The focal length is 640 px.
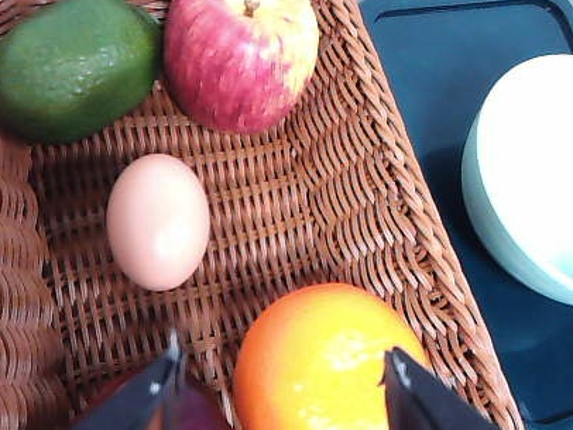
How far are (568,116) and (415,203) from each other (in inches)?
5.89

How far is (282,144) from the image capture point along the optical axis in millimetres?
336

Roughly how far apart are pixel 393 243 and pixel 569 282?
0.084 meters

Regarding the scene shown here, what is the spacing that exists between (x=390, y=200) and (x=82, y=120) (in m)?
0.140

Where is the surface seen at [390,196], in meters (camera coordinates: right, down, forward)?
(0.047, -0.008, 0.291)

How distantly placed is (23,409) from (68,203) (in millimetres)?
100

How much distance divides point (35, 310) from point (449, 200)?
0.738 feet

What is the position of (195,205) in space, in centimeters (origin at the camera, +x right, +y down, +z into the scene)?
(-3.9, -0.4, 27.1)

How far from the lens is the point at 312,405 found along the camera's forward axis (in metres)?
0.233

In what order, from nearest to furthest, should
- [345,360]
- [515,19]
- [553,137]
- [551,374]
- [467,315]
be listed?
[345,360], [467,315], [551,374], [553,137], [515,19]

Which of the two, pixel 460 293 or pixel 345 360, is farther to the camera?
pixel 460 293

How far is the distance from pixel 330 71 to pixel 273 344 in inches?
5.66

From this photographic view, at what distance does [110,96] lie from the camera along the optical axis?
27.9 cm

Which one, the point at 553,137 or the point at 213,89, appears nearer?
the point at 213,89

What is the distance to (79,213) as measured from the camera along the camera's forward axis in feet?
0.970

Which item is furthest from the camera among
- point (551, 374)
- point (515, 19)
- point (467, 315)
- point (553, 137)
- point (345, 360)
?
point (515, 19)

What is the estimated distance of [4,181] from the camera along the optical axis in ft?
0.887

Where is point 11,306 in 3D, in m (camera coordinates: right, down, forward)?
(-0.104, 0.035, 0.244)

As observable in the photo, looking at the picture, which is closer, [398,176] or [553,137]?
[398,176]

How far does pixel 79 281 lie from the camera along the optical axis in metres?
0.284

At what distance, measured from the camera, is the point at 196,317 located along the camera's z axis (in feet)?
0.961

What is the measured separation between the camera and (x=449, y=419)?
97 millimetres

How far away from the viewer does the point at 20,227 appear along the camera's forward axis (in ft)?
0.894
